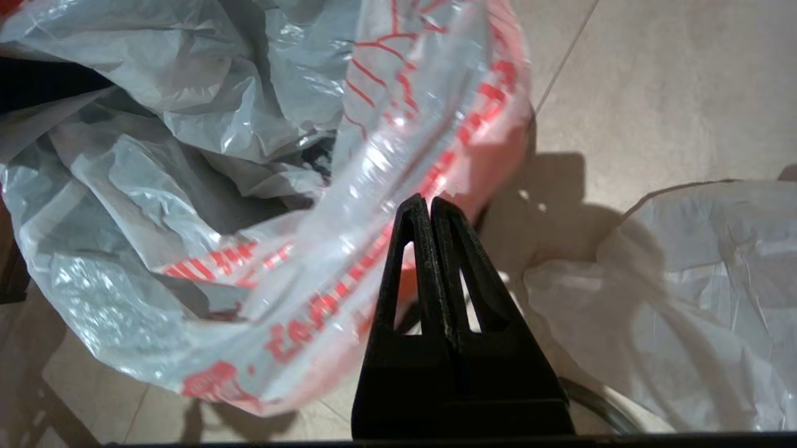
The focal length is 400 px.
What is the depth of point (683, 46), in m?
0.38
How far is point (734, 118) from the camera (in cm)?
36.4
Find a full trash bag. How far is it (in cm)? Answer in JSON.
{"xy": [697, 280], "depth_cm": 28.3}
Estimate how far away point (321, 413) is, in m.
0.50
